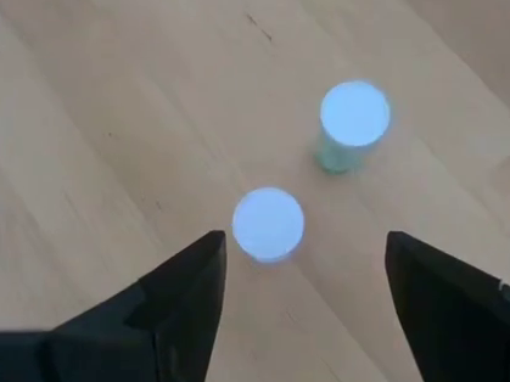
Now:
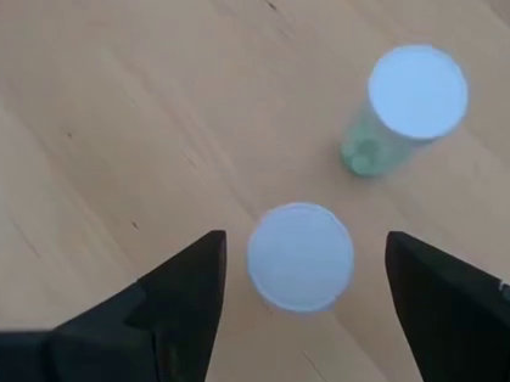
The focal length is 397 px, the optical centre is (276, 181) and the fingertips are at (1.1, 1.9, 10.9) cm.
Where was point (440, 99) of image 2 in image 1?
[370, 119]
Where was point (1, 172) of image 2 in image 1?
[62, 164]
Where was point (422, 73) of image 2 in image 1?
[358, 101]
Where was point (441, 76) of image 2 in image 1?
[370, 103]
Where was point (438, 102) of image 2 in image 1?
[368, 121]
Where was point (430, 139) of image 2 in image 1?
[364, 146]
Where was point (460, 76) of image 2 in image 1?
[384, 102]
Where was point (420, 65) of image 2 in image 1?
[355, 96]
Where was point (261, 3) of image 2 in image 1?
[261, 35]
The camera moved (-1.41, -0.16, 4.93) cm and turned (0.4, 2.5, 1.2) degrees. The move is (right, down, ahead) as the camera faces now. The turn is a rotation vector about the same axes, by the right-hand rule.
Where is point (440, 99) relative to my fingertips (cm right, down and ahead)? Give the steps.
Same point in image 1: (370, 119)
Lens distortion: small
Corrected for the turn = (370, 119) rotated by (-0.4, -2.5, -1.2) degrees = (351, 121)
Shift in x = 351 - 440 = -89 px
Pixels from centre = 351 - 276 = 75 px
Depth = (focal length * move right - pixels from centre * move ahead) / shift = (397 * (-1.41) - 75 * 4.93) / (-89) = (-559.77 - 369.75) / (-89) = -929.52 / (-89) = 10.4 cm
Right of the camera = (x - centre x) * depth / focal length = (440 - 276) * 10.4 / 397 = 4.3 cm
Down from the camera = (y - centre y) * depth / focal length = (99 - 181) * 10.4 / 397 = -2.1 cm
Offset = (right, down, depth) - fingertips = (4.3, -2.1, 10.4) - (1.1, 1.9, 10.9) = (3.2, -4.0, -0.5) cm
Would the fingertips close on that exact spot? no
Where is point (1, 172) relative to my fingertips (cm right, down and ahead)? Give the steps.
Same point in image 1: (62, 164)
Lens distortion: small
Corrected for the turn = (62, 164) rotated by (-0.4, -2.5, -1.2) degrees = (39, 171)
Shift in x = 39 - 1 = 38 px
Pixels from centre = 39 - 276 = -237 px
Depth = (focal length * move right - pixels from centre * move ahead) / shift = (397 * (-1.41) - (-237) * 4.93) / 38 = (-559.77 - (-1168.41)) / 38 = 608.64 / 38 = 16.0 cm
Right of the camera ~ -11.2 cm
Down from the camera ~ -0.4 cm
Offset = (right, down, depth) - fingertips = (-11.2, -0.4, 16.0) - (1.1, 1.9, 10.9) = (-12.3, -2.3, 5.1) cm
Would the fingertips close on that exact spot? no
